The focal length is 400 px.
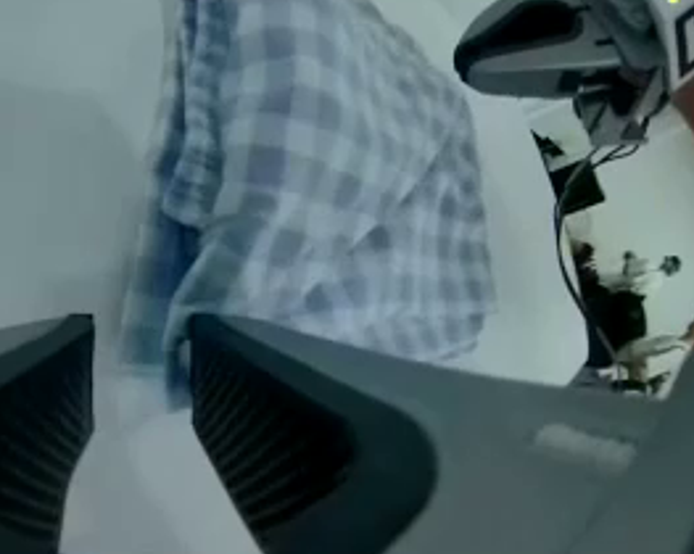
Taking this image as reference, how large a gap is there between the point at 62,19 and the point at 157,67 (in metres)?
0.050

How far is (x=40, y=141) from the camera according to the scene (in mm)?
105

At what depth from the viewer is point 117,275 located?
13.1 centimetres

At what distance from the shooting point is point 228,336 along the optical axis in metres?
0.107

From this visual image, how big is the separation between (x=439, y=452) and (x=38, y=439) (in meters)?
0.085

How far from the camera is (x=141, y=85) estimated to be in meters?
0.140

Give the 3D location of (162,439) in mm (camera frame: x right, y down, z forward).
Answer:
(-61, 64, 143)

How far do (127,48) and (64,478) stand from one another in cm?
16.8

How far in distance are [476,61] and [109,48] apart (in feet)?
0.762

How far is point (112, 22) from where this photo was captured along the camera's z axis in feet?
0.422

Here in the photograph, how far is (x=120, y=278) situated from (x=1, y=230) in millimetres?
46

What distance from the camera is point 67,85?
11.2cm

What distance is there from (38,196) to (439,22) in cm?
65.5

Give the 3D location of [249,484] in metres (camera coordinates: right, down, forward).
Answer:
(-0.021, 0.055, 0.107)

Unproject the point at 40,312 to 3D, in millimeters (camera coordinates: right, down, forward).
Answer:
(-93, 19, 107)

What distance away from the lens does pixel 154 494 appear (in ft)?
0.456

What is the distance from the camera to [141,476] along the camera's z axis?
135mm

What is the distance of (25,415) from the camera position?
0.236 feet
